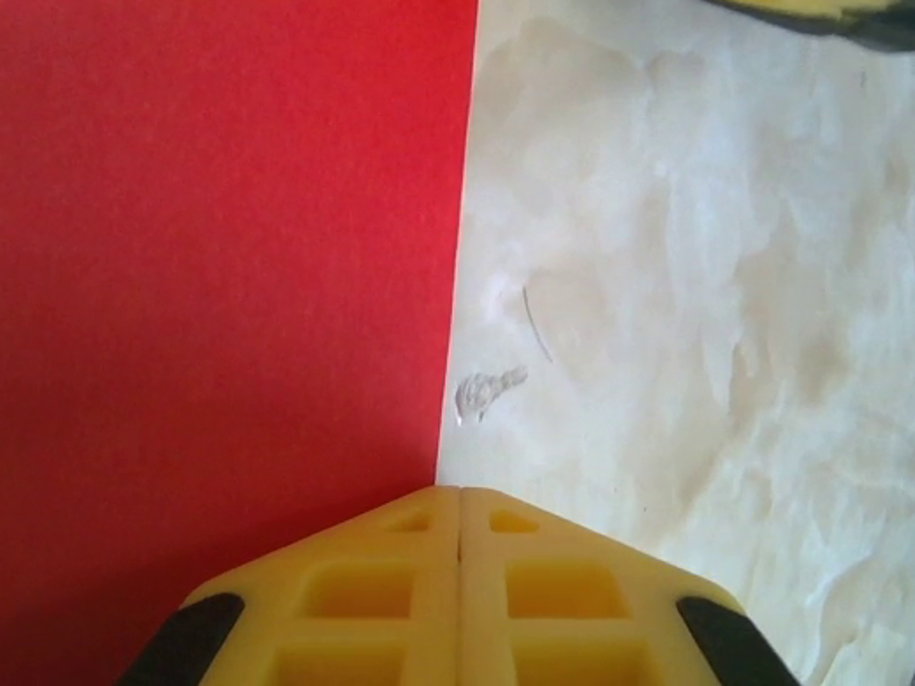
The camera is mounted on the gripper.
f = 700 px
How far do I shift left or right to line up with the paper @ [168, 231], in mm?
left: 30
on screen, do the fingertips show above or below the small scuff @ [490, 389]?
below
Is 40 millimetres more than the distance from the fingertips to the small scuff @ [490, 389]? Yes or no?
yes
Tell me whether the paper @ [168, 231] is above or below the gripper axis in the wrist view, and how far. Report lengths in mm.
up: 45
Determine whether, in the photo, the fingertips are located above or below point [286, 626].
above
